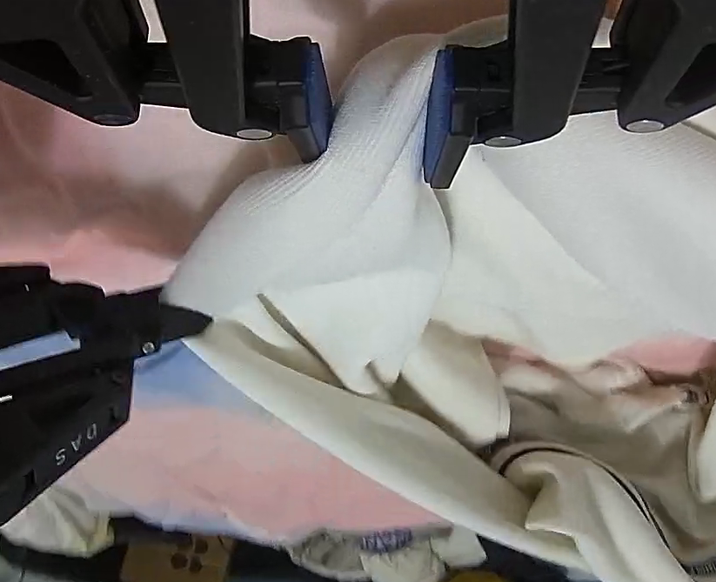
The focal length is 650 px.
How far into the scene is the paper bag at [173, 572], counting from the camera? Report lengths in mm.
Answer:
Approx. 1707 millimetres
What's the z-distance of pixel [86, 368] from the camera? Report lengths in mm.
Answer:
Approx. 224 millimetres
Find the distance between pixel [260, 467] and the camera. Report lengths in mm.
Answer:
Approx. 658 millimetres
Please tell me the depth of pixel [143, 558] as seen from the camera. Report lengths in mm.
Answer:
Approx. 1700 millimetres
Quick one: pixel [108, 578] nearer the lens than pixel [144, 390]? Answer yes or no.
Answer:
No
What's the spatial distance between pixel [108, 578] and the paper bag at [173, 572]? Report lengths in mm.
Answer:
Approx. 204 millimetres
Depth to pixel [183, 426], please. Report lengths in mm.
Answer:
Approx. 596 millimetres
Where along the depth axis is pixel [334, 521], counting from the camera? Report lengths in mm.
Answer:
Approx. 729 millimetres
